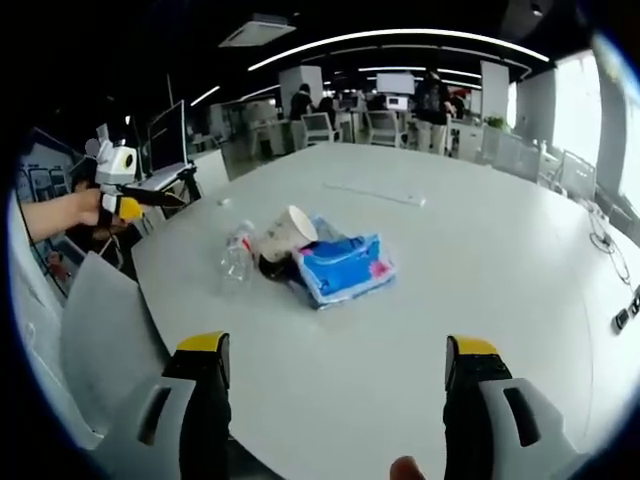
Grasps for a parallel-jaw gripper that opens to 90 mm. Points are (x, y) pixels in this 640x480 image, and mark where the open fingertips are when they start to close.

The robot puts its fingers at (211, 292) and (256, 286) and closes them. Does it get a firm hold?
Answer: No

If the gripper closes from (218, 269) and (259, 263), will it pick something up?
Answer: Yes

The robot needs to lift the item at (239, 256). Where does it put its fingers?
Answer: [[222, 273], [258, 244]]

